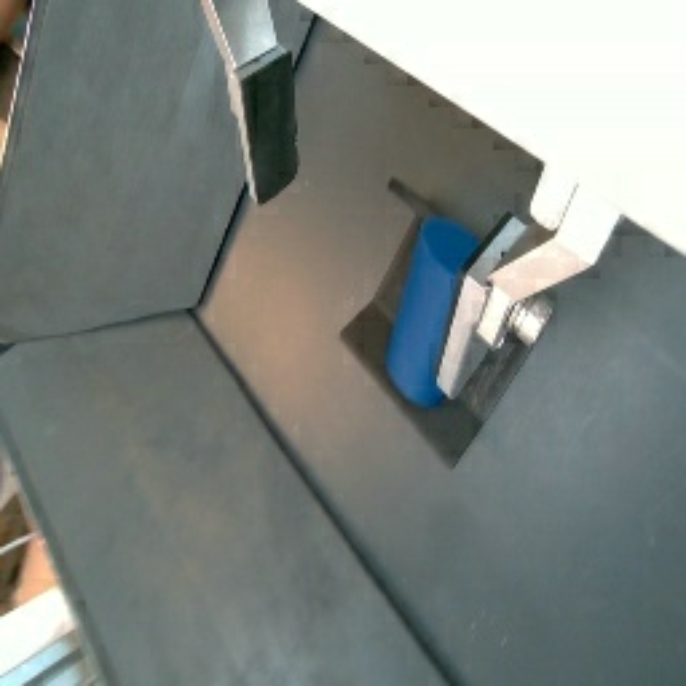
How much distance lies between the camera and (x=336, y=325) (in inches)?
15.48

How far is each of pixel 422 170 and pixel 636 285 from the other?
0.167 m

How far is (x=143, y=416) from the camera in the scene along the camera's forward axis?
1.418ft

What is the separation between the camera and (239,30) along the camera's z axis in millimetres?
133

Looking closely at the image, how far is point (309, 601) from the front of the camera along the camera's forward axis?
0.365m

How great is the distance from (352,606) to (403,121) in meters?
0.316

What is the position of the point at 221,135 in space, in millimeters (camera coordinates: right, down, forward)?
(-113, -154, 411)

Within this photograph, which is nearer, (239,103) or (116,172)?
(239,103)

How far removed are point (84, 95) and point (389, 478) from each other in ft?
1.273

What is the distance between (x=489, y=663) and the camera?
334 millimetres

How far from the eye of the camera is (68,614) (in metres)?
0.414

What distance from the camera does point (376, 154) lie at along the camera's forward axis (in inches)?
14.40

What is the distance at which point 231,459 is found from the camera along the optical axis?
1.361 ft

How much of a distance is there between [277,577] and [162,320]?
253mm

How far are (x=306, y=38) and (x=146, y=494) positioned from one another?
0.362 meters

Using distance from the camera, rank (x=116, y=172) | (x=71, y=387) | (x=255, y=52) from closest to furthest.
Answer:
(x=255, y=52), (x=116, y=172), (x=71, y=387)

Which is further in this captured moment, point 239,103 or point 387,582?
point 387,582

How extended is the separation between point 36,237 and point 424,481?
0.428m

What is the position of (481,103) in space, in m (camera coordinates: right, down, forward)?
(0.026, -0.032, 0.074)

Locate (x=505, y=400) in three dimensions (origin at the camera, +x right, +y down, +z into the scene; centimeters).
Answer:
(13.1, 3.3, 32.1)

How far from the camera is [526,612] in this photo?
1.045 feet

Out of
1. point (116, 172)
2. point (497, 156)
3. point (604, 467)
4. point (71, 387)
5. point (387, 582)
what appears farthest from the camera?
point (71, 387)

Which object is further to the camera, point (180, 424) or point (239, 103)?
point (180, 424)
